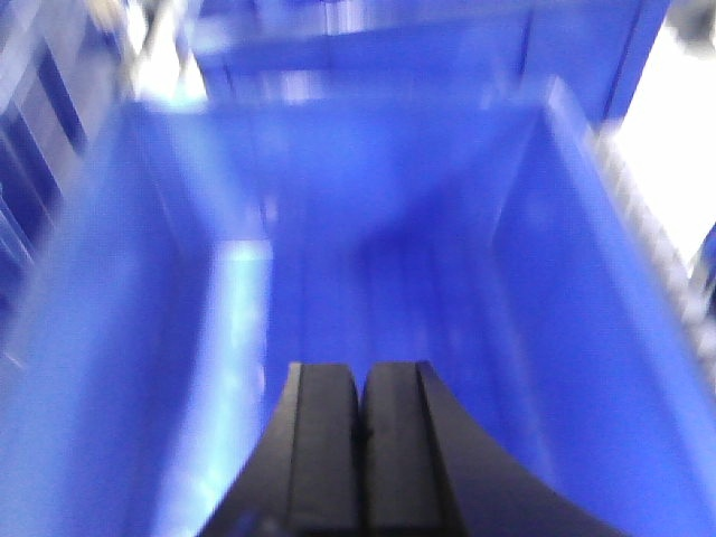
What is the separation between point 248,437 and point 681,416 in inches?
11.35

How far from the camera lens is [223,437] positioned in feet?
1.38

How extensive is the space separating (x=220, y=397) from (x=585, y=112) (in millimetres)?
476

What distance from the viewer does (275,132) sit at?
0.45 m

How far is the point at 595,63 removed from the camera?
22.41 inches

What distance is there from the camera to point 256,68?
1.703 ft

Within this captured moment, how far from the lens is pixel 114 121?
1.345ft

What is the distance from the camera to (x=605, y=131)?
62.9cm

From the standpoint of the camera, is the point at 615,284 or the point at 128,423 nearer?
the point at 615,284

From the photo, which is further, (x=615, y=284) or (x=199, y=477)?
(x=199, y=477)

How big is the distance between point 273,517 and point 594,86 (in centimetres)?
61.4

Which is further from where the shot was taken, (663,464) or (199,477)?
(199,477)

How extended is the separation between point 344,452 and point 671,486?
0.892ft

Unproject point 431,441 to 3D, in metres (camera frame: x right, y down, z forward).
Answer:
(0.012, 0.030, 0.089)

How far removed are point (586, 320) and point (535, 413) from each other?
0.11 m

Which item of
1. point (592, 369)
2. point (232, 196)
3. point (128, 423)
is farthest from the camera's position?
point (232, 196)

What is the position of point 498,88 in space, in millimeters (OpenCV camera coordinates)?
(114, -130, 449)

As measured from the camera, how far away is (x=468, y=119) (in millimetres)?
449

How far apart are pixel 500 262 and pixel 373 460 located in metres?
0.46

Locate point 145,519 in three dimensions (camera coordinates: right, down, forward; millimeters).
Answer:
(-142, 182, 376)

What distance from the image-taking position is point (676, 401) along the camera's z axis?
0.28 meters

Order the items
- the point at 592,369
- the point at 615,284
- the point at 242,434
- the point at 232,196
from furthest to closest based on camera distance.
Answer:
1. the point at 232,196
2. the point at 242,434
3. the point at 592,369
4. the point at 615,284

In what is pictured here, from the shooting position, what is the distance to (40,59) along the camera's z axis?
1.565ft
